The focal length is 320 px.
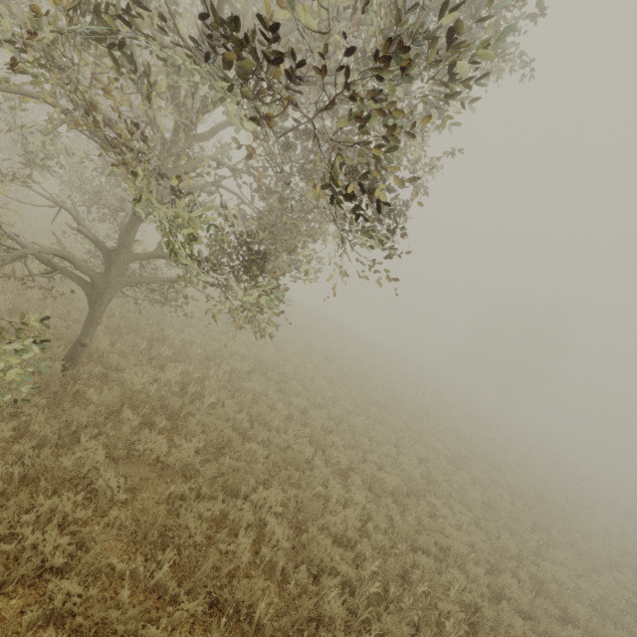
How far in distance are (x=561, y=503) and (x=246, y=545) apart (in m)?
20.4

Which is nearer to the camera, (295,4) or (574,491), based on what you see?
(295,4)

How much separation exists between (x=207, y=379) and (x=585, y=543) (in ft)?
58.8

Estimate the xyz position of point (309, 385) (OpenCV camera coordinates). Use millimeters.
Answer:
(-384, 2726, 12922)

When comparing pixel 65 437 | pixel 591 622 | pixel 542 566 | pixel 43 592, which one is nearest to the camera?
pixel 43 592

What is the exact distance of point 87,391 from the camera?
6059 mm

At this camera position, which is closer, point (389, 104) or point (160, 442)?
point (389, 104)

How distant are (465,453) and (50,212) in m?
23.1

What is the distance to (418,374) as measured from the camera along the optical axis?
3231cm

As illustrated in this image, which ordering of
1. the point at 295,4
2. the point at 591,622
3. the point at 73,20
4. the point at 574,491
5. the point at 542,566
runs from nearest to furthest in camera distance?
the point at 295,4 → the point at 73,20 → the point at 591,622 → the point at 542,566 → the point at 574,491

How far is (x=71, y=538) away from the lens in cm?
396

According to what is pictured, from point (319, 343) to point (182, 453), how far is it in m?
15.1

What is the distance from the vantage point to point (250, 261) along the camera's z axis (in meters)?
5.06

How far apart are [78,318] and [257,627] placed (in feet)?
26.2

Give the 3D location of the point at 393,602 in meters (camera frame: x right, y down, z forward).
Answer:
(1.36, 5.16, 5.79)

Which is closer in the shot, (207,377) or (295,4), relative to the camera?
(295,4)

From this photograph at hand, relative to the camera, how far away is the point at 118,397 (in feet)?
21.3

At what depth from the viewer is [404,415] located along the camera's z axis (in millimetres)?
16312

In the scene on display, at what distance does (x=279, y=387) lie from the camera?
1160cm

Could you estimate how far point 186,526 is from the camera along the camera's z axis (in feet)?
16.4

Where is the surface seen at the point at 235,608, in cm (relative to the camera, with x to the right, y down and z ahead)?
(-107, 375, 411)

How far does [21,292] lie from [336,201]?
930 cm
